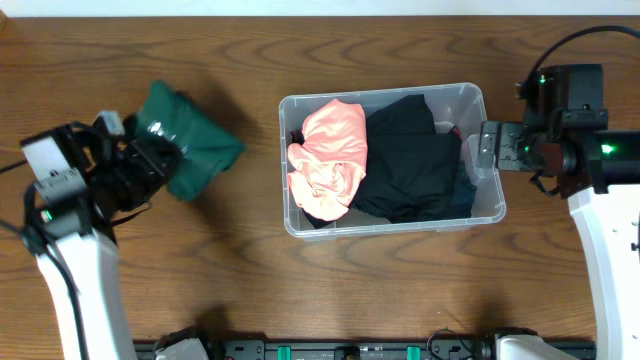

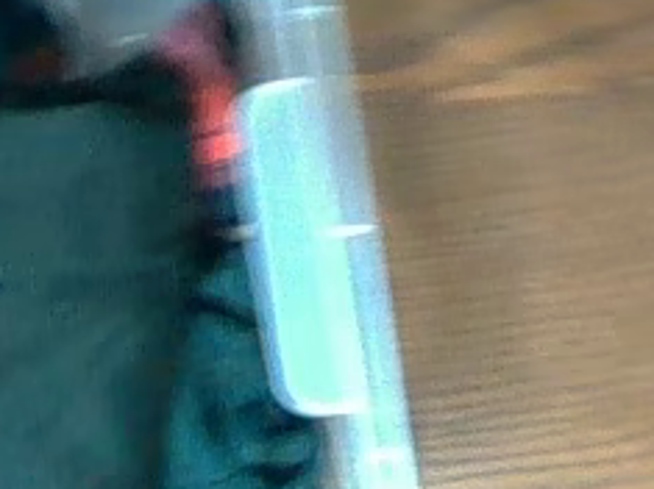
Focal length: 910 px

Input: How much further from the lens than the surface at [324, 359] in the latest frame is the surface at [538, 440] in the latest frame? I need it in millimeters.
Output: 100mm
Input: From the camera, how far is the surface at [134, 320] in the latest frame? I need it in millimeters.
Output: 238mm
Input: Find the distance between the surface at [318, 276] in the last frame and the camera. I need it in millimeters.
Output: 234mm
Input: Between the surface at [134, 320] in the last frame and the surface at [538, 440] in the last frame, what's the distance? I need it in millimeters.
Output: 170mm
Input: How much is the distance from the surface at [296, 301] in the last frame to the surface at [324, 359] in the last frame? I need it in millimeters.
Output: 17mm
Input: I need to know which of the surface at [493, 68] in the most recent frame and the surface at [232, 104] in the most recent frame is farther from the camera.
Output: The surface at [493, 68] in the most recent frame
